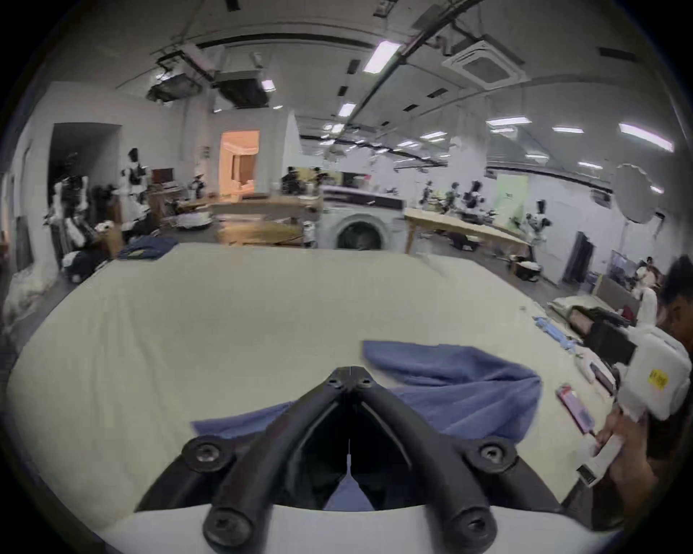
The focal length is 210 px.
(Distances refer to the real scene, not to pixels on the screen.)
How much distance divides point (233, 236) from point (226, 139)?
18.272 ft

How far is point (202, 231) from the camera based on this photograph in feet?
9.585

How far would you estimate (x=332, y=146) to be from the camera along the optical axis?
6917 millimetres

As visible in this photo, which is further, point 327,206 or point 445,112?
point 445,112

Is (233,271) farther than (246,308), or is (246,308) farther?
(233,271)

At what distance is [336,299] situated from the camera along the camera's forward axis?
56.6cm

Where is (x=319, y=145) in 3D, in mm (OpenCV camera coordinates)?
(-1029, -5111, 6840)

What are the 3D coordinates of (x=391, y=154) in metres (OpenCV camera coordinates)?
(1.745, -4.782, 6.928)

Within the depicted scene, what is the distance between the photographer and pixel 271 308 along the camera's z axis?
47.9 centimetres

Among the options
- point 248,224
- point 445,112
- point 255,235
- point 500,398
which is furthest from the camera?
point 445,112

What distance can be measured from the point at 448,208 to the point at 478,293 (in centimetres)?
516.6

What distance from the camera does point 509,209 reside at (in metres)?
3.719

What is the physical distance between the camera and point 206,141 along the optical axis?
4.033m

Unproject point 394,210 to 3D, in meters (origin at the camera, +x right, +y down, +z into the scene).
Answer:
(0.336, -0.470, 1.366)

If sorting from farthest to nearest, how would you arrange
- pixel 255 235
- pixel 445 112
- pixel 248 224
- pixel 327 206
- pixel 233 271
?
pixel 445 112, pixel 248 224, pixel 255 235, pixel 327 206, pixel 233 271

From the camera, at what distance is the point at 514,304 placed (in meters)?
0.673

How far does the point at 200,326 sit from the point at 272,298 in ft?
0.670

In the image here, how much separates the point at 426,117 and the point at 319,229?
26.861ft

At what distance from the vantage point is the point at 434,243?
4177 mm

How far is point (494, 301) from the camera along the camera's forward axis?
26.55 inches

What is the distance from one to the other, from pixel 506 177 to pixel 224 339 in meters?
6.080

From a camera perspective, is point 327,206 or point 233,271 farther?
point 327,206

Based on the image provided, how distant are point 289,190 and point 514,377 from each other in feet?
8.975
